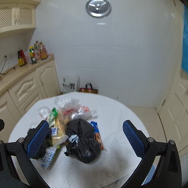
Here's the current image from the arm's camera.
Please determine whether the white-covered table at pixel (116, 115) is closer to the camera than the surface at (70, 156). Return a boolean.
false
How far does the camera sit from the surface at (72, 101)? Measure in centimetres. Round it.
28 centimetres
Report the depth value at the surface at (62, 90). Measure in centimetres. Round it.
128 centimetres
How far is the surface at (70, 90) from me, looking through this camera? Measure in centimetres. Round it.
117 centimetres
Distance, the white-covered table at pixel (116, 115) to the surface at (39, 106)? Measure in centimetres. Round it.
35 centimetres
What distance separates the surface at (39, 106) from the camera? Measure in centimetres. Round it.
37 centimetres
